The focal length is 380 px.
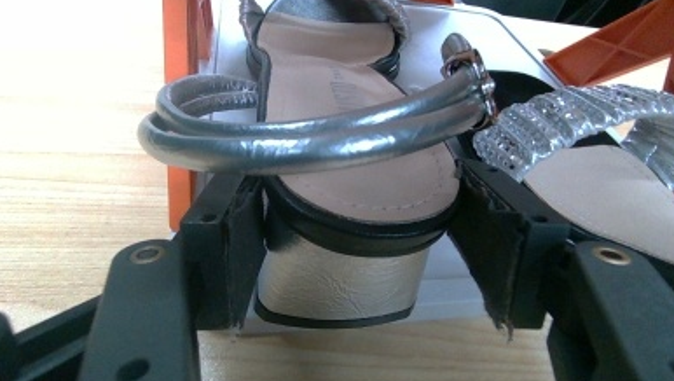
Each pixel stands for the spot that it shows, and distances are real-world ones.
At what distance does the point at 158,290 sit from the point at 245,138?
3.1 cm

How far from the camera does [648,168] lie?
0.18 m

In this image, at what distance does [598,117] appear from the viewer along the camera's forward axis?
14.5cm

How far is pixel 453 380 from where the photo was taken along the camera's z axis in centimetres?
12.3

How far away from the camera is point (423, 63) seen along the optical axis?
0.798ft

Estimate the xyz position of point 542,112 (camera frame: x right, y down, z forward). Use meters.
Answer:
(0.082, -0.031, 0.152)

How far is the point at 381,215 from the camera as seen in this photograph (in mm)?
84

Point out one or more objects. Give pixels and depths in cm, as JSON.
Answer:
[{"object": "ankle straps", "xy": [313, 133], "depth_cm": 7.2}]

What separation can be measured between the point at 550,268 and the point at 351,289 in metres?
0.04

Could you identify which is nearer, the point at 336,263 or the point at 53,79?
the point at 336,263

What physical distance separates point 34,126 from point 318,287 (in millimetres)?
150

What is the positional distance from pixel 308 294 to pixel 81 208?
100 mm

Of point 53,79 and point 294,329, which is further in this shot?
point 53,79

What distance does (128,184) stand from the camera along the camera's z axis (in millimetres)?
149

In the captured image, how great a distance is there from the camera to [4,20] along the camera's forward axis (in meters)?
0.20

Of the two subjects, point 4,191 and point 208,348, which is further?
point 4,191

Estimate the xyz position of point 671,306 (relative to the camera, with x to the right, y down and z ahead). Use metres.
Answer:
(0.051, 0.018, 0.058)

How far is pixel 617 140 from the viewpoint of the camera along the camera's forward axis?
19.7cm
